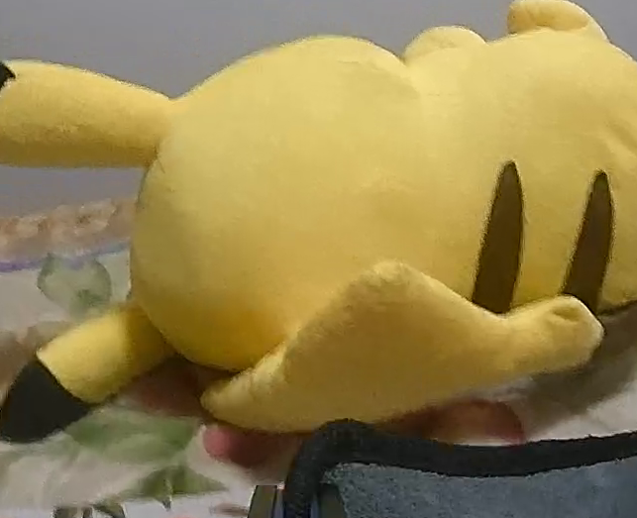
Going by depth from the camera, is the point at (79, 49) the nearer one relative to the point at (548, 24)? Reply YES or NO.
=> NO
which is deeper the point at (86, 260) or the point at (388, 395)
Answer in a sentence.
=> The point at (86, 260) sits farther back.
Who's closer to the camera, the point at (189, 49) or the point at (558, 272)? Answer in a sentence.
=> I'd say the point at (558, 272).
Need depth of the point at (51, 104) from the camera. Roughly is fine. Tell me briefly.
=> Close to 411 millimeters.
Report the point-to-point distance between the point at (79, 49) and the point at (189, 49). Roughly is fine. Tell me briefly.
=> Roughly 227 millimeters in a straight line.
